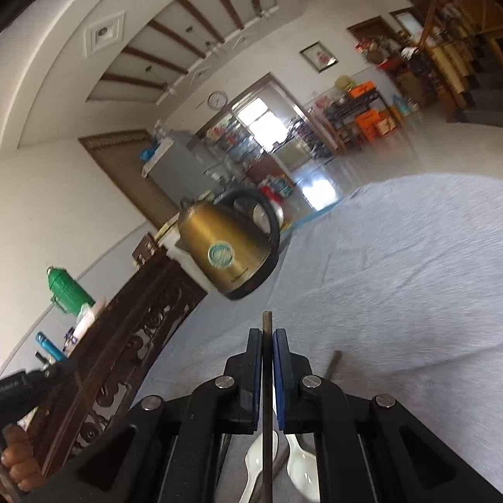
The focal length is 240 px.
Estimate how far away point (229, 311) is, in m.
0.481
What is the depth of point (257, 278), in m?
0.467
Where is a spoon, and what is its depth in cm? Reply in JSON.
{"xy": [254, 454], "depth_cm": 17.7}
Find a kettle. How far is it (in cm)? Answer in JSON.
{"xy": [224, 242], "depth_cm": 44.5}
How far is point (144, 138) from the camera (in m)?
2.977
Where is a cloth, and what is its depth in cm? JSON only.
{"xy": [437, 281], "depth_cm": 18.7}
